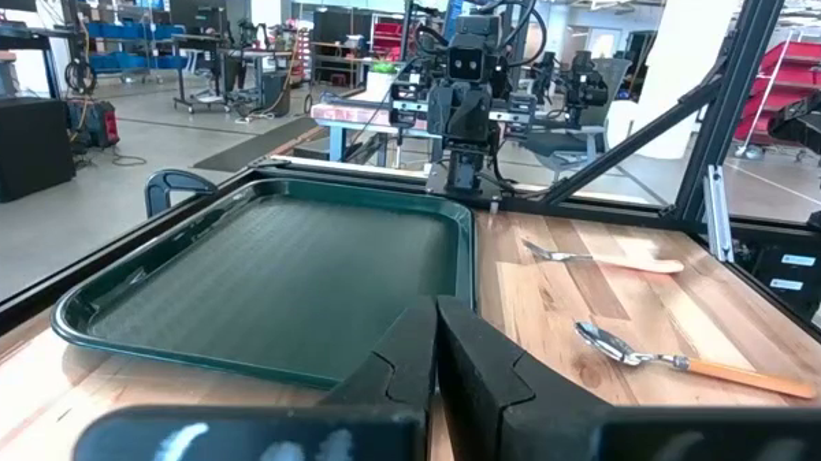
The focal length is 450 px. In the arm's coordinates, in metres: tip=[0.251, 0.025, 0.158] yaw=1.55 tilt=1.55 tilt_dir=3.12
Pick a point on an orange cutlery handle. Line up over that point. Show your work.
Orange cutlery handle: at (710, 368)
Spot straight below the gripper: below the picture
Offset right in the picture ≈ 0.272 m
Offset up in the picture ≈ 0.223 m
Picture right, in the arm's axes = (cos(yaw), sin(yaw)) = (cos(1.55), sin(1.55)) = (0.021, 1.000)
Picture up, in the arm's axes = (-sin(yaw), cos(yaw)) = (-1.000, 0.021)
Move = offset right × picture right + offset up × picture up = 0.272 × (0.021, 1.000) + 0.223 × (-1.000, 0.021) = (-0.217, 0.277) m
Target = tip + move = (0.251, 0.025) + (-0.217, 0.277) = (0.034, 0.302) m
Length of the move = √((-0.217)² + 0.277²) = 0.352 m
Already lined up (within 0.02 m)? 0.352 ≥ 0.02, so no
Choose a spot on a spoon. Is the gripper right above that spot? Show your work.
Spoon: at (597, 337)
Spot straight below the gripper: below the picture
Offset right in the picture ≈ 0.177 m
Offset up in the picture ≈ 0.243 m
Picture right, in the arm's axes = (cos(yaw), sin(yaw)) = (cos(1.55), sin(1.55)) = (0.021, 1.000)
Picture up, in the arm's axes = (-sin(yaw), cos(yaw)) = (-1.000, 0.021)
Move = offset right × picture right + offset up × picture up = 0.177 × (0.021, 1.000) + 0.243 × (-1.000, 0.021) = (-0.239, 0.182) m
Target = tip + move = (0.251, 0.025) + (-0.239, 0.182) = (0.012, 0.207) m
Length of the move = √((-0.239)² + 0.182²) = 0.300 m
Lined up (within 0.02 m)? 0.300 ≥ 0.02, so no
